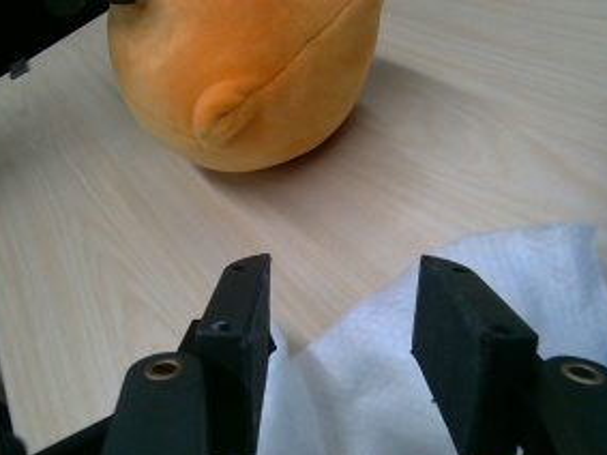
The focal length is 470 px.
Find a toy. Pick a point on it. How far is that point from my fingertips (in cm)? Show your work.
Where the fingertips would meet: pixel (334, 284), depth ~ 11.2 cm
Toy: pixel (243, 69), depth ~ 19.2 cm
Ahead = object depth - fingertip depth = 19.2 - 11.2 = 8.0 cm
Right of the fingertips ~ -3.1 cm
Down from the fingertips ~ -8.4 cm
Straight-line distance = sqrt(ahead**2 + right**2 + down**2) = sqrt(8.0**2 + (-3.1)**2 + (-8.4)**2) = 12.0 cm
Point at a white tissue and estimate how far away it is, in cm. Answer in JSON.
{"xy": [352, 430], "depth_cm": 14.6}
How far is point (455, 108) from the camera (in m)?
0.237
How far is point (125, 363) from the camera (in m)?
0.203
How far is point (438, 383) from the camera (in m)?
0.088
